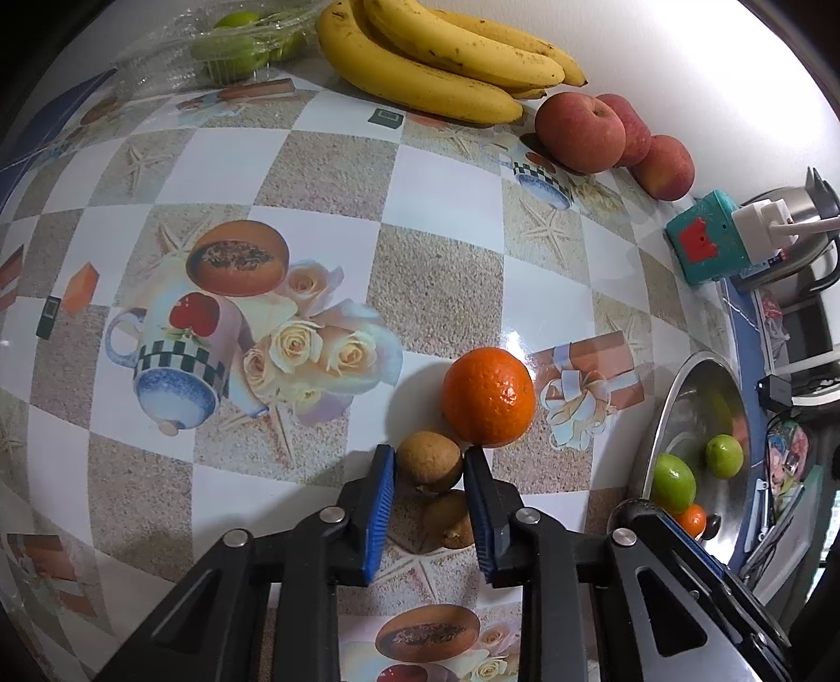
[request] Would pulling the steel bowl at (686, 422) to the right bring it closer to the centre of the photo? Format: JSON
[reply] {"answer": "no"}
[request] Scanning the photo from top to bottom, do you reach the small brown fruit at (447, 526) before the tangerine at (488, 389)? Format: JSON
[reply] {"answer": "no"}
